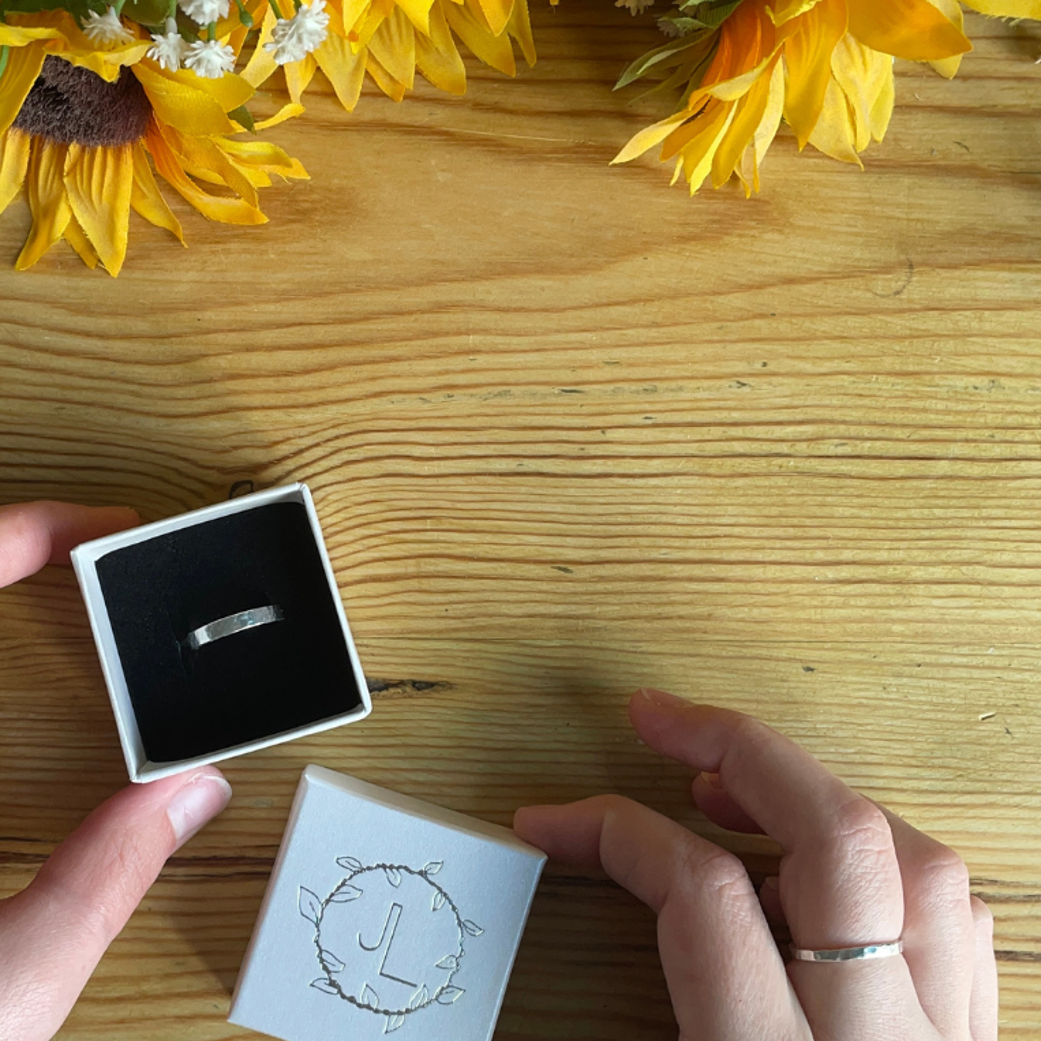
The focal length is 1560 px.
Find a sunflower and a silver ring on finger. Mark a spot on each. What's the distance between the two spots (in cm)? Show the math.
Sunflower: pixel (36, 104), depth ≈ 28.2 cm
Silver ring on finger: pixel (847, 952), depth ≈ 27.6 cm
Gap across the image ≈ 20.9 cm
Depth gap = 28.2 − 27.6 = 0.6 cm
Distance = √(gap across the image² + depth gap²) = √(20.9² + 0.6²) = 20.9 cm
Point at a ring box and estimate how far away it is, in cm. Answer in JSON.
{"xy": [388, 932], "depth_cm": 29.2}
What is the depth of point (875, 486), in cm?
31.4
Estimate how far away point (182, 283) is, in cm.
31.2
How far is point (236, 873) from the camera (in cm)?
31.2
